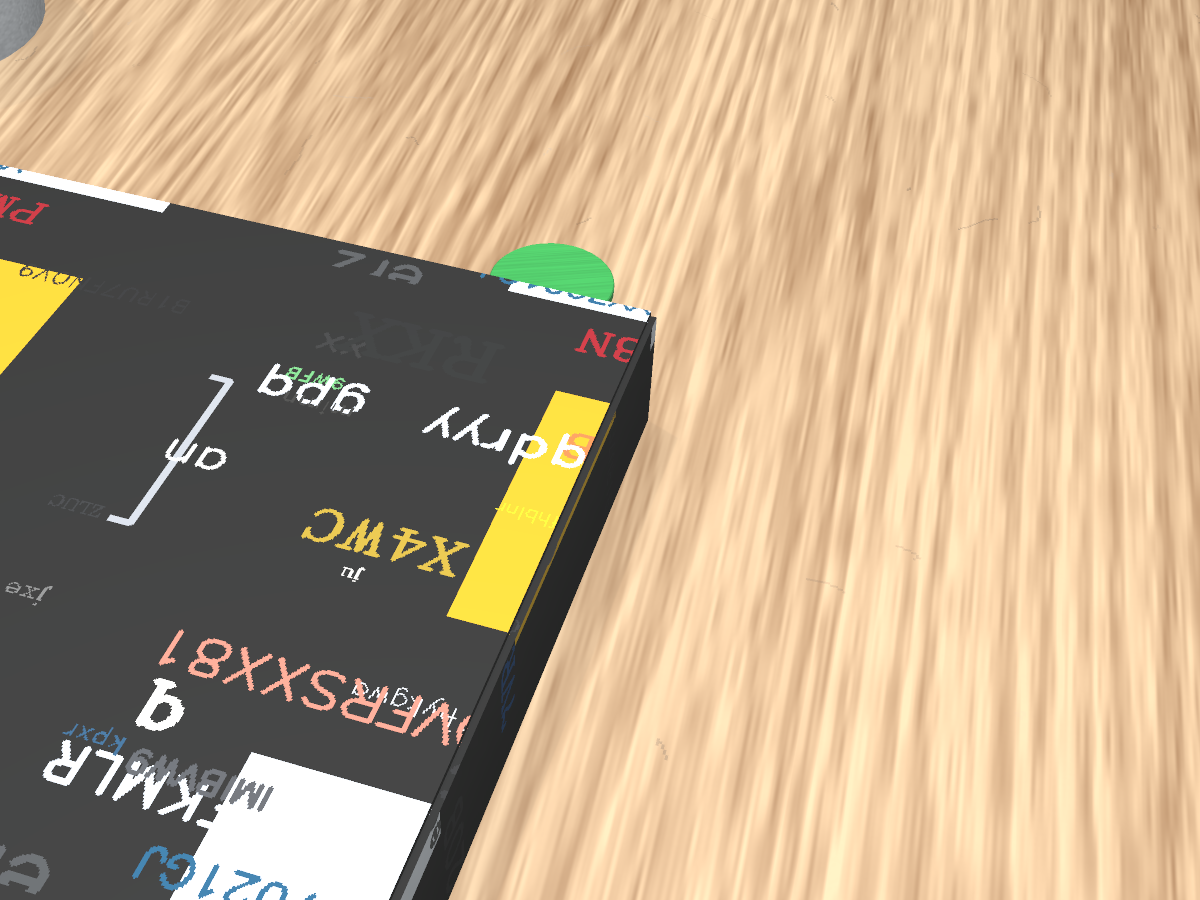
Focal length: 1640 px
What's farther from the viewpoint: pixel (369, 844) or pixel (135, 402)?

pixel (135, 402)

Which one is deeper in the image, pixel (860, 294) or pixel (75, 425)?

pixel (860, 294)

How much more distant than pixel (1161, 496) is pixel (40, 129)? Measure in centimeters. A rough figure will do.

6 centimeters

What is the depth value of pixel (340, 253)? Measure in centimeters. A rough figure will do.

26 centimeters

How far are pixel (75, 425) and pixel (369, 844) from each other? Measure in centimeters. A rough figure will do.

8 centimeters

